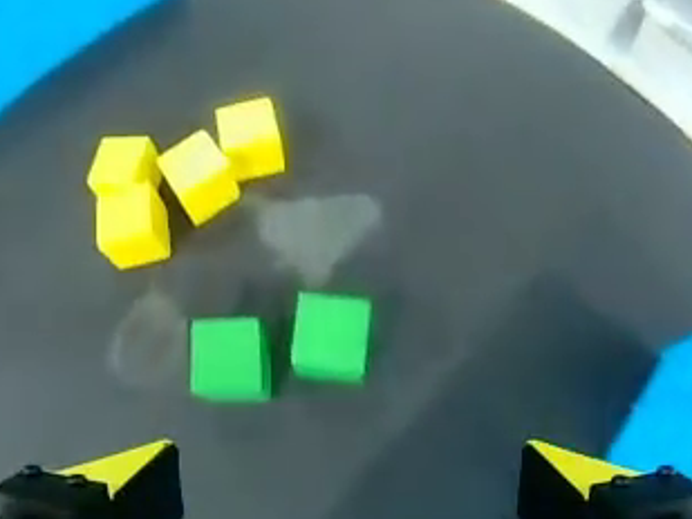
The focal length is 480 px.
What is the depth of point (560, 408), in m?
0.209
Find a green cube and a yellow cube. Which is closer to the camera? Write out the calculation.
Green cube: pixel (334, 323), depth ~ 19.0 cm
Yellow cube: pixel (249, 133), depth ~ 22.5 cm
Depths: 19.0 < 22.5
Closer: green cube
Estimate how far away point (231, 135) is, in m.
0.224
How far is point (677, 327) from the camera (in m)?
0.227
